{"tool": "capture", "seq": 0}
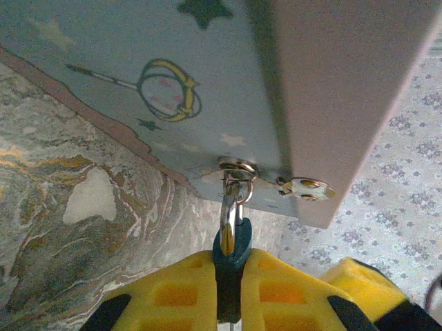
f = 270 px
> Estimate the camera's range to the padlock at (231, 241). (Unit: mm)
82mm.
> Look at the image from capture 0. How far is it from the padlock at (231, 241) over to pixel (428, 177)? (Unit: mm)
697mm.
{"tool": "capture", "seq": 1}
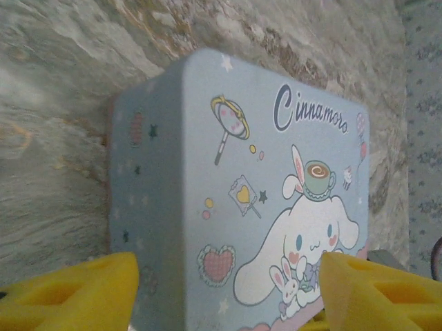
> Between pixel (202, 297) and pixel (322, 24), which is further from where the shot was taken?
Pixel (322, 24).
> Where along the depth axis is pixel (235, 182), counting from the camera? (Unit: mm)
106mm.
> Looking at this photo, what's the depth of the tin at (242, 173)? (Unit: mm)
108mm.
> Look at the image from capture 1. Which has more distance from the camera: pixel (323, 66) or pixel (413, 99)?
Pixel (413, 99).
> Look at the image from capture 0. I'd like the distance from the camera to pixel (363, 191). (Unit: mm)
646mm.
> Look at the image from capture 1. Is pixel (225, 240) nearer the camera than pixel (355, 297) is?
Nope.
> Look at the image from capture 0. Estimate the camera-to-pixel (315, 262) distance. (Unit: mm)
658mm.
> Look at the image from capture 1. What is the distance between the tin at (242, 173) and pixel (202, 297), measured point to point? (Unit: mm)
48mm.
